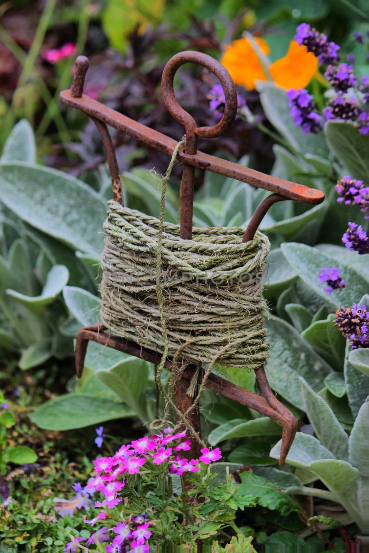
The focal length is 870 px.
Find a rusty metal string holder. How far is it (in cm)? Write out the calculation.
Position in the image: (185, 219)
Endpoints: (168, 62), (282, 463)
Size in pixels = √((282 − 168)² + (463 − 62)²) = 417 px
Actual size ≈ 28.4 cm
Depth = focal length × actual size ÷ size in pixels = 870 × 28.4 ÷ 417 = 59.3 cm
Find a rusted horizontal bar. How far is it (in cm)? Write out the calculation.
Position in the image: (195, 159)
Endpoints: (60, 96), (319, 203)
Size in pixels = √((319 − 60)² + (203 − 96)²) = 280 px
Actual size ≈ 18.7 cm
Depth = focal length × actual size ÷ size in pixels = 870 × 18.7 ÷ 280 = 58.1 cm
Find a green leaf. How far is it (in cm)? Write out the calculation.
Position in the image: (77, 411)
Endpoints: (30, 417), (129, 409)
Size in pixels = √((129 − 30)² + (417 − 409)²) = 99 px
Actual size ≈ 9.3 cm
Depth = focal length × actual size ÷ size in pixels = 870 × 9.3 ÷ 99 = 81.7 cm
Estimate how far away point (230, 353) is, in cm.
58.5
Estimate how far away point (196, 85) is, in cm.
110.9
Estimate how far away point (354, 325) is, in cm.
61.0
